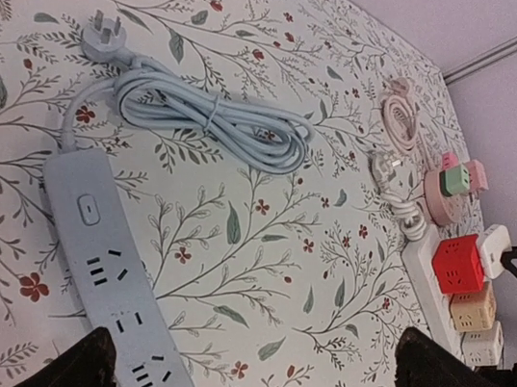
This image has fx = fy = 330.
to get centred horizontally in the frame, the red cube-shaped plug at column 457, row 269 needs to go left.
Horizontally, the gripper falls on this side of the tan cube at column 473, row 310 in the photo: left
